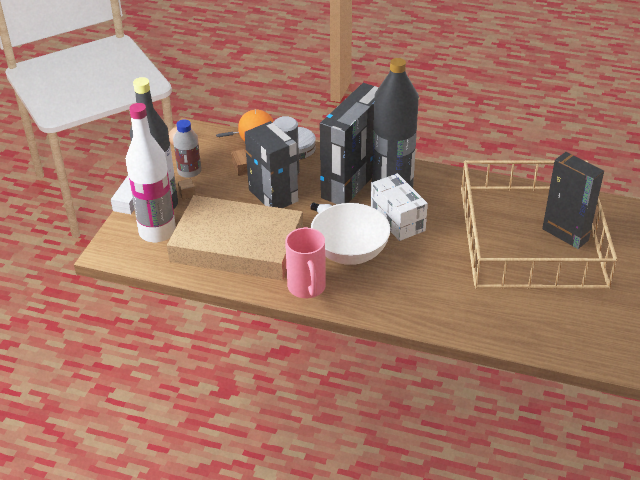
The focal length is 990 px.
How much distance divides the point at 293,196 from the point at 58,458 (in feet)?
3.658

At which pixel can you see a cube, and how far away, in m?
(186, 188), 2.093 m

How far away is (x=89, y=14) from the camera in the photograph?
10.925 ft

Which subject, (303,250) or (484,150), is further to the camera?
(484,150)

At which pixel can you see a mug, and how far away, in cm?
(305, 266), 183.0 cm

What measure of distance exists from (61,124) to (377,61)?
1559 millimetres

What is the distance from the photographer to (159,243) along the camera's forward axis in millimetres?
2007

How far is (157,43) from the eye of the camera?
428.5 centimetres

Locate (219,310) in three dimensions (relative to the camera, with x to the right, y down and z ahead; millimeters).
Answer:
(-312, 219, 3087)

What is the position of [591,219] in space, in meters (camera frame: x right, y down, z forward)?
(0.532, -0.040, 1.950)

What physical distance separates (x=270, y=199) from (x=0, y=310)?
1408 mm

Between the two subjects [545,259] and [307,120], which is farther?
[307,120]

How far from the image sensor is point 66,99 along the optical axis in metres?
3.148

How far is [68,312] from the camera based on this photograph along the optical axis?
10.136 ft

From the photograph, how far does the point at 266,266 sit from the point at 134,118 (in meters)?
0.372

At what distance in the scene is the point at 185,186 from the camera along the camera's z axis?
2.096m

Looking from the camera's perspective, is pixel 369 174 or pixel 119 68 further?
pixel 119 68

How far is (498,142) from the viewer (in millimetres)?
3719

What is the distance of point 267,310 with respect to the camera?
73.86 inches
